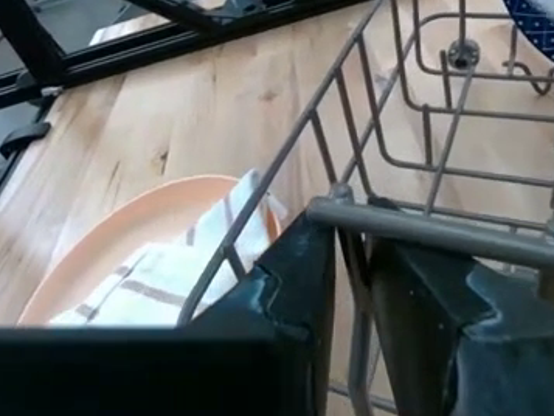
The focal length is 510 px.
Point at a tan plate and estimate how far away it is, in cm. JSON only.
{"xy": [154, 219], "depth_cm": 39.6}
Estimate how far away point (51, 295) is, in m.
0.353
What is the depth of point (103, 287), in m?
0.339
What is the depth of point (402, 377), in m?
0.084
